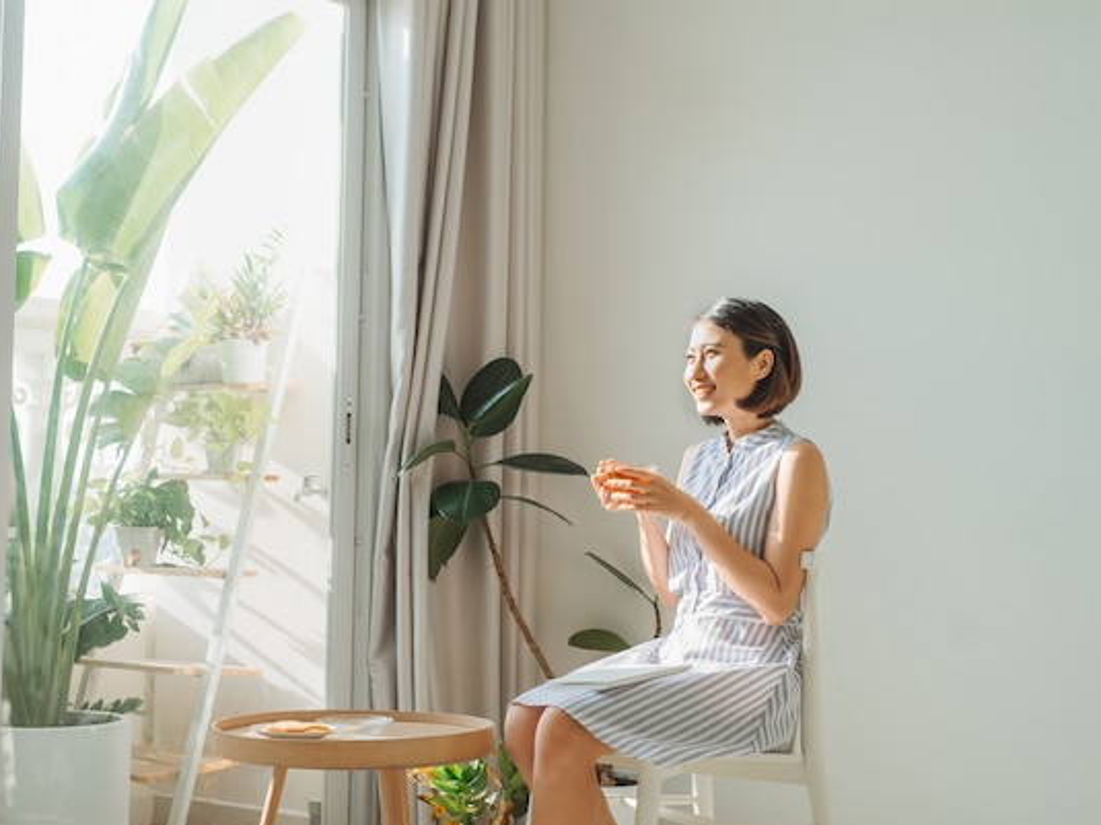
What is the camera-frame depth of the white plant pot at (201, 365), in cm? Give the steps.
Edge pixels: (176, 374), (222, 374)
Physical size across the line of sight ≈ 10.4 cm
Size in the image = 222 - 176 = 46 px
Focal length ≈ 1460 px
Depth = focal length * physical size / size in the image = 1460 * 10.4 / 46 = 330.1 cm
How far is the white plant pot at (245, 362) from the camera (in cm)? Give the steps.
Edge pixels: (219, 362), (267, 362)
Physical size across the line of sight ≈ 11.2 cm
Size in the image = 267 - 219 = 48 px
Depth = focal length * physical size / size in the image = 1460 * 11.2 / 48 = 340.7 cm
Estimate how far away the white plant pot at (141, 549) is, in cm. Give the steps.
Edge pixels: (115, 536), (162, 536)
Physical size across the line of sight ≈ 10.2 cm
Size in the image = 162 - 115 = 47 px
Depth = focal length * physical size / size in the image = 1460 * 10.2 / 47 = 316.9 cm
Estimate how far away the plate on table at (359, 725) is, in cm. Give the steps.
Edge pixels: (316, 720), (394, 720)
Physical size across the line of sight ≈ 13.5 cm
Size in the image = 394 - 316 = 78 px
Depth = focal length * physical size / size in the image = 1460 * 13.5 / 78 = 252.7 cm
